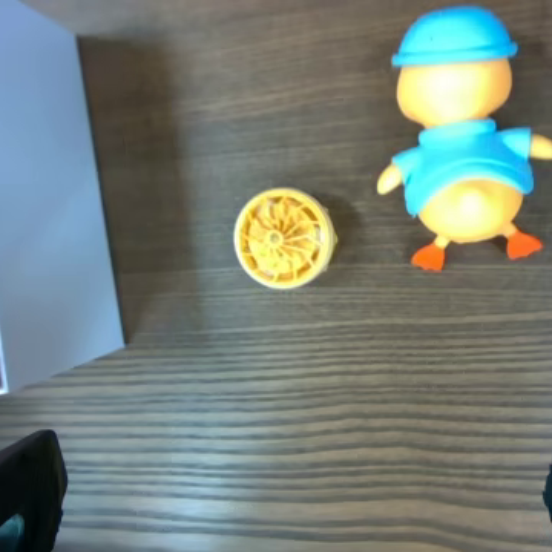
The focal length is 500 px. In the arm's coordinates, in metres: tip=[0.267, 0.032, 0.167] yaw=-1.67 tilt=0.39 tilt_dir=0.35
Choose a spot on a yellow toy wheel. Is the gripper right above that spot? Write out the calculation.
Yellow toy wheel: pixel (282, 232)
Where the gripper would land: (374, 314)
Error right in the image ≈ -0.045 m
Error up in the image ≈ 0.044 m
Image right, in the arm's axes = (cos(yaw), sin(yaw)) = (cos(-1.67), sin(-1.67)) = (-0.099, -0.995)
Image up, in the arm's axes = (-sin(yaw), cos(yaw)) = (0.995, -0.099)
Move = error right × image right + error up × image up = -0.045 × (-0.099, -0.995) + 0.044 × (0.995, -0.099) = (0.048, 0.040) m
Goal = tip + move = (0.267, 0.032) + (0.048, 0.040) = (0.315, 0.072) m
Distance to move = √(0.048² + 0.040²) = 0.062 m
Lined up (within 0.02 m)? 0.062 ≥ 0.02, so no
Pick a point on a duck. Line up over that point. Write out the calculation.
Duck: pixel (463, 175)
Where the gripper would land: (374, 314)
Error right in the image ≈ 0.040 m
Error up in the image ≈ 0.067 m
Image right, in the arm's axes = (cos(yaw), sin(yaw)) = (cos(-1.67), sin(-1.67)) = (-0.099, -0.995)
Image up, in the arm's axes = (-sin(yaw), cos(yaw)) = (0.995, -0.099)
Move = error right × image right + error up × image up = 0.040 × (-0.099, -0.995) + 0.067 × (0.995, -0.099) = (0.063, -0.046) m
Goal = tip + move = (0.267, 0.032) + (0.063, -0.046) = (0.330, -0.014) m
Distance to move = √(0.063² + (-0.046)²) = 0.078 m
Lined up already (within 0.02 m)? 0.078 ≥ 0.02, so no
